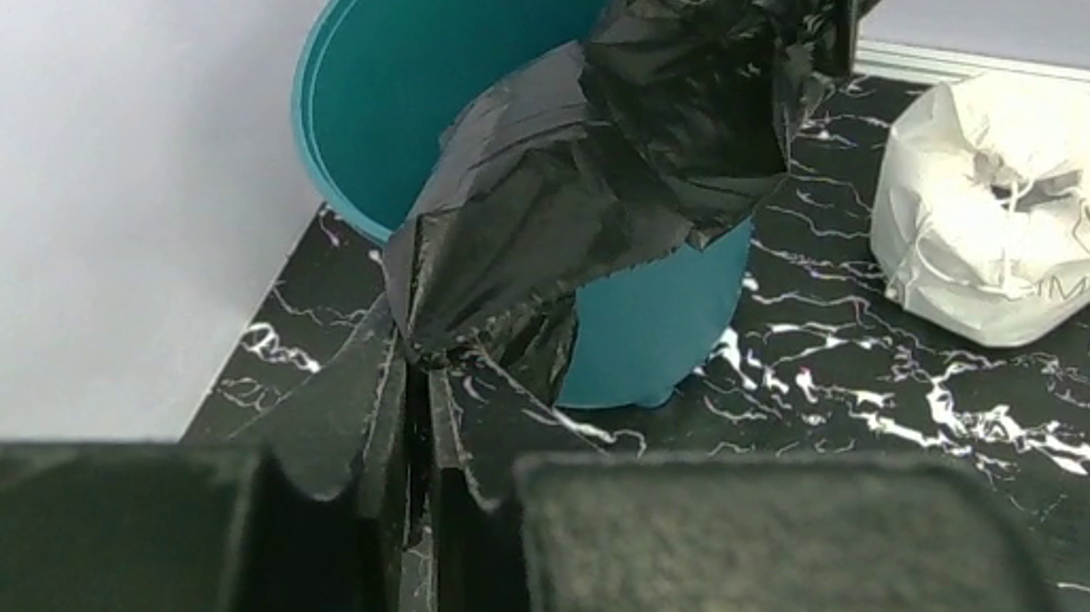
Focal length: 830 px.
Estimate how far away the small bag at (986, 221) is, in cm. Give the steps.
Physical span ~ 16.5 cm
Edges: (986, 75), (986, 345)
Span in the image = 345 - 75 = 270 px
Distance = focal length * physical span / span in the image = 830 * 16.5 / 270 = 50.7 cm
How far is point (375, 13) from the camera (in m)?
0.485
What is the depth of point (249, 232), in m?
0.674
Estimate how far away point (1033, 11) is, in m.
0.627
